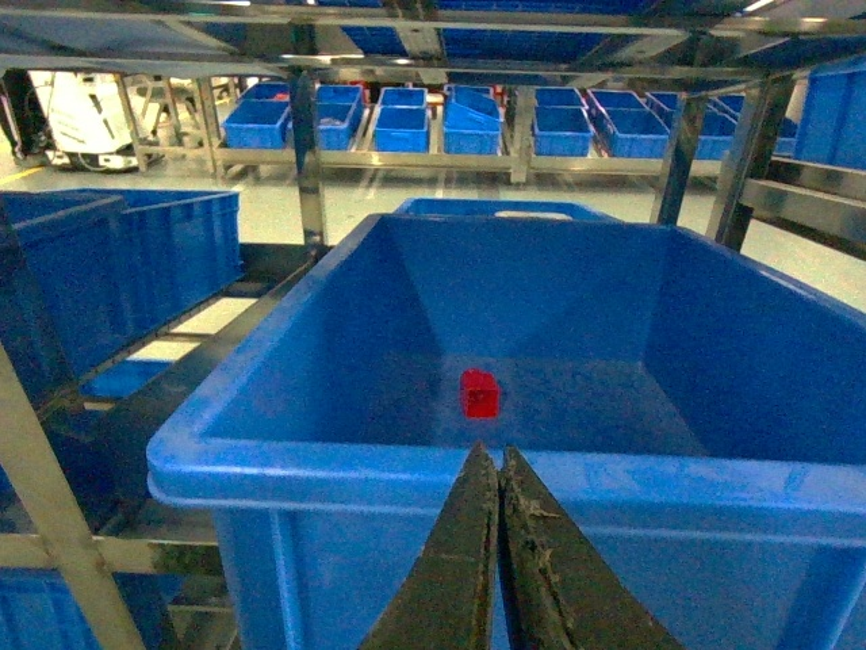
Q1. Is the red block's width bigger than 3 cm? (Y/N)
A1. Y.

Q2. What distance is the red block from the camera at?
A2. 53.2 cm or so.

